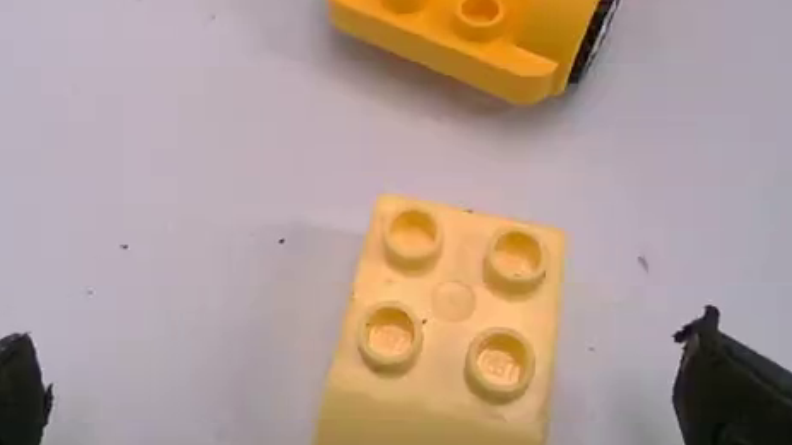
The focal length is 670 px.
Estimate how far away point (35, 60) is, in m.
0.16
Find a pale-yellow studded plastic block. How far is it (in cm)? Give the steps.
Position in the image: (431, 430)
Endpoints: (335, 352), (550, 395)
Size in the image = sqrt((550 - 335)^2 + (395 - 352)^2) = 219 px
Physical size ≈ 3.1 cm
Depth = focal length * physical size / size in the image = 670 * 3.1 / 219 = 9.5 cm
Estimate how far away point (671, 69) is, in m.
0.15
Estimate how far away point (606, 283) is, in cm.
12.3
